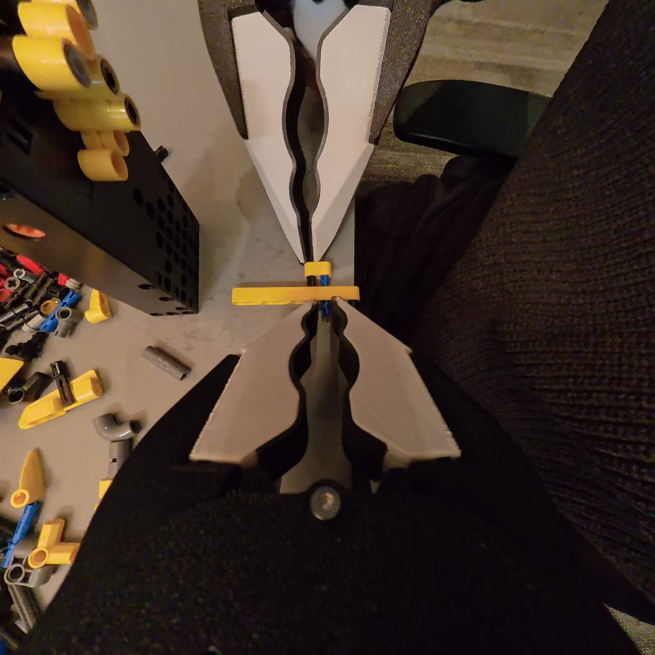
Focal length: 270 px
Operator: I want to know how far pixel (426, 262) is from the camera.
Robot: 10.4 inches
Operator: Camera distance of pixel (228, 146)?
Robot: 6.9 inches
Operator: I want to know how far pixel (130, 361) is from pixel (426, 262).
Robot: 9.6 inches
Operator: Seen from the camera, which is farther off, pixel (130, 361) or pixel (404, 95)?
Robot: pixel (404, 95)
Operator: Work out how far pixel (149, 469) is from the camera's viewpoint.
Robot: 2.4 inches
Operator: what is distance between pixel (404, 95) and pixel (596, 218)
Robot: 11.5 inches
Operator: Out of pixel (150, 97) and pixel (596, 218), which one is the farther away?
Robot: pixel (150, 97)
